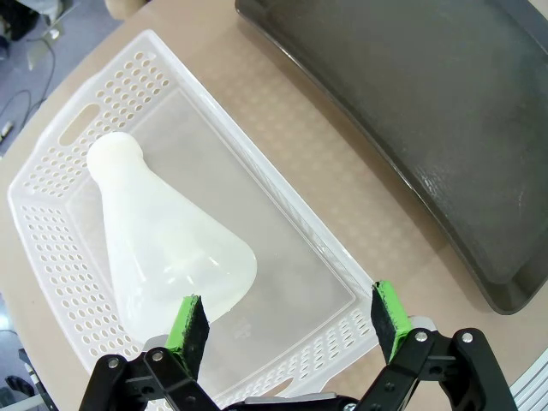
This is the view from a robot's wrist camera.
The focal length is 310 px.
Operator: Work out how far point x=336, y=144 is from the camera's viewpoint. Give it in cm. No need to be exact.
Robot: It's roughly 25 cm from the lens.
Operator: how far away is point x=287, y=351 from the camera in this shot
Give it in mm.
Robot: Maybe 237 mm.
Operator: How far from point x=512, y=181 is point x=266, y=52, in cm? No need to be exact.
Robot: Approximately 26 cm.
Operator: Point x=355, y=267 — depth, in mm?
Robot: The depth is 166 mm.
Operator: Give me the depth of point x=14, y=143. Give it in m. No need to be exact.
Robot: Close to 0.32 m.
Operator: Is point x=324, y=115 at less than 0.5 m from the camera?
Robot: yes
